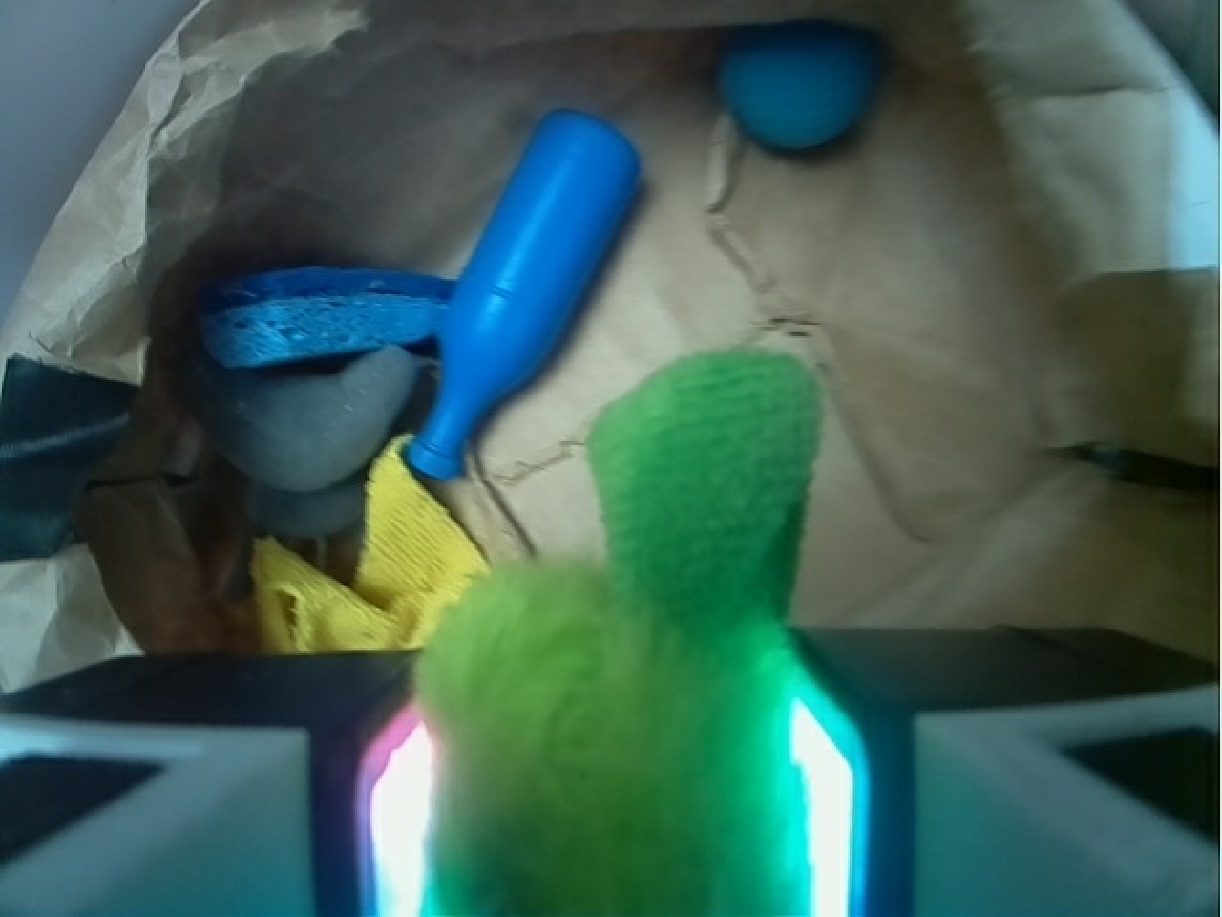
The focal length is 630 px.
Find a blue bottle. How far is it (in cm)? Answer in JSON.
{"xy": [526, 276], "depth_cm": 17.2}
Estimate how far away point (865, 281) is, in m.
0.185
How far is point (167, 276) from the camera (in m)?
0.122
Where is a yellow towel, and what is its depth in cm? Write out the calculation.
Pixel: (411, 554)
Endpoints: (268, 646), (447, 514)
Apparent size = √((447 - 268)² + (646 - 514)²) = 222 px
Physical size ≈ 6.0 cm
Depth = focal length · physical size / apparent size = 630 · 6.0 / 222 = 17.0 cm
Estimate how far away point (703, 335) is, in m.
0.191
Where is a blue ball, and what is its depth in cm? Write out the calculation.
Pixel: (797, 81)
Endpoints: (718, 86), (879, 86)
Apparent size = 879 - 718 = 161 px
Physical size ≈ 4.3 cm
Depth = focal length · physical size / apparent size = 630 · 4.3 / 161 = 16.8 cm
